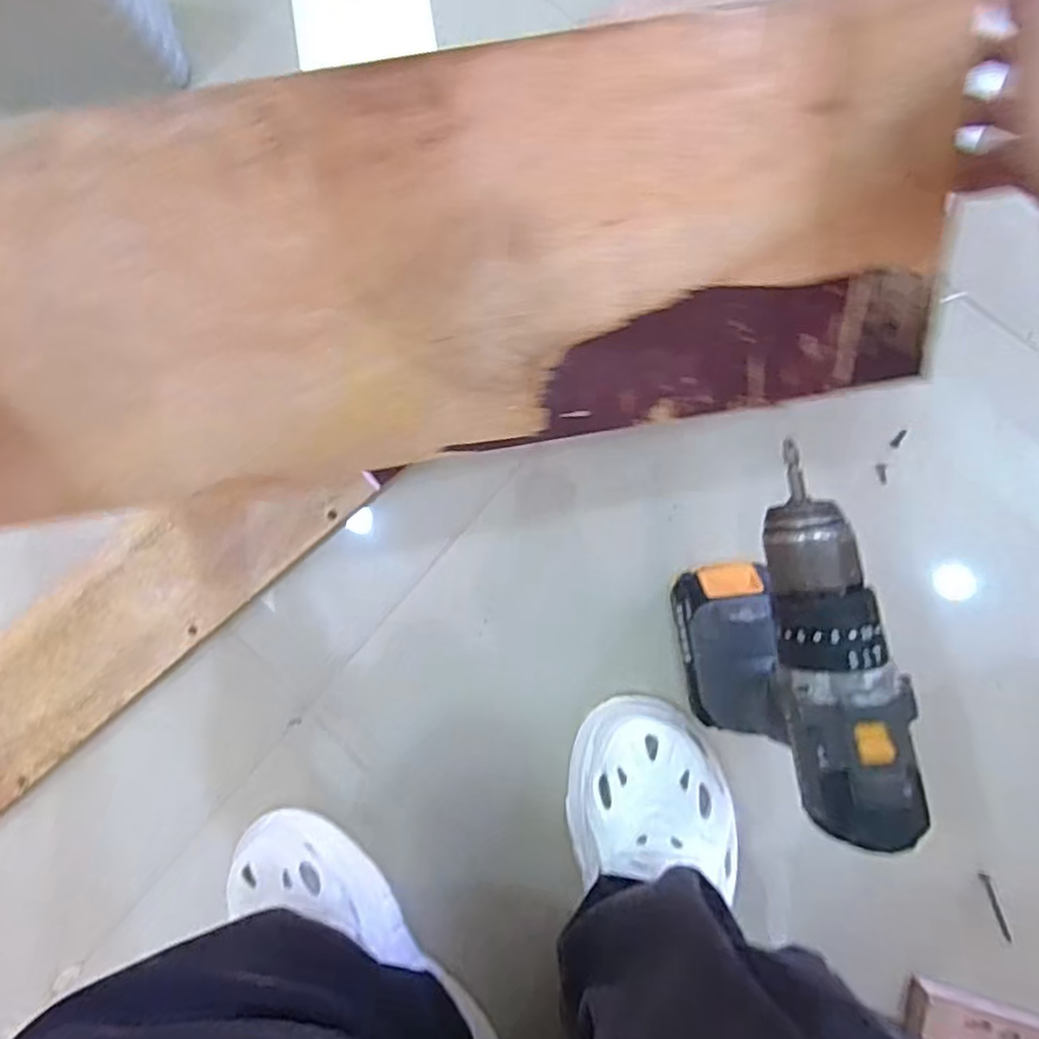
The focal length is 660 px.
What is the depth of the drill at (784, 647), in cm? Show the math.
Edges: (783, 447), (926, 834)
True size: about 25.7 cm
Apparent size = sqrt((926 - 783)^2 + (834 - 447)^2) = 413 px
Depth = focal length * true size / apparent size = 660 * 25.7 / 413 = 41.1 cm
